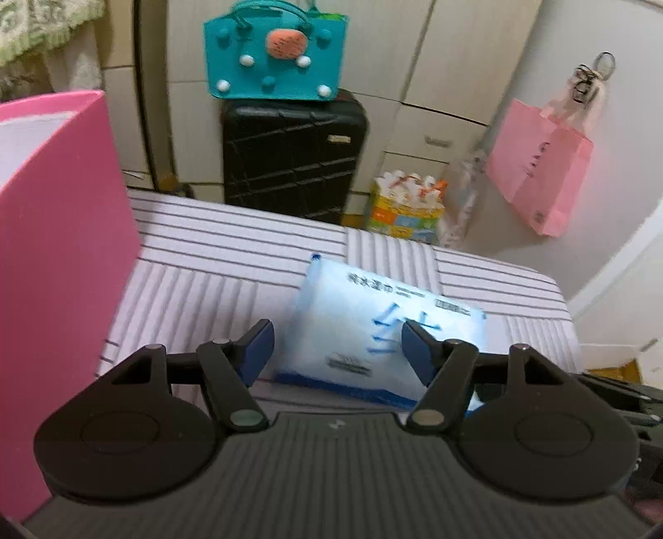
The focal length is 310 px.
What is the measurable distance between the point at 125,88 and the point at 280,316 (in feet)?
3.549

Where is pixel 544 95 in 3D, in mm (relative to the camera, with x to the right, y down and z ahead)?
(607, -466, 651)

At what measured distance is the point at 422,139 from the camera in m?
0.959

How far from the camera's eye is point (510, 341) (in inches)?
7.74

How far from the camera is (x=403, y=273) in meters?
0.217

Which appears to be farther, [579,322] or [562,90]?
[579,322]

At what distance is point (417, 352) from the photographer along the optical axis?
121mm

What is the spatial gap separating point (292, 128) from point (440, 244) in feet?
2.420

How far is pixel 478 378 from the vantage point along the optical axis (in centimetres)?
8.4

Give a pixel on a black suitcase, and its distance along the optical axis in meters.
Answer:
(289, 157), 0.706 meters

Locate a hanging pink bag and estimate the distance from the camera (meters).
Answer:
(538, 170), 0.619 meters

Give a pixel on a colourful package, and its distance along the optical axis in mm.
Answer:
[406, 207], 1016 mm

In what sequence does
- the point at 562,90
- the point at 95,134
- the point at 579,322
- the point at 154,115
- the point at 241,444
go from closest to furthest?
the point at 241,444
the point at 95,134
the point at 562,90
the point at 579,322
the point at 154,115

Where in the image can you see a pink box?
[54,248]

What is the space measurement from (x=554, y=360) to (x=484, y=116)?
3.132 feet

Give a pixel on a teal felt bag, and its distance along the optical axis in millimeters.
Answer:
(273, 54), 517 millimeters

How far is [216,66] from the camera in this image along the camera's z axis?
542mm

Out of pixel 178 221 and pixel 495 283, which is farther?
pixel 495 283

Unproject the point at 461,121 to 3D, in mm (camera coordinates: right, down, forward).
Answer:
(426, -451, 906)

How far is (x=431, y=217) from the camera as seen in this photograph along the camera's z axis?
1.054 meters

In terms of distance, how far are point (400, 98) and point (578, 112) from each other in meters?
0.527

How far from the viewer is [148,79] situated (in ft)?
2.610
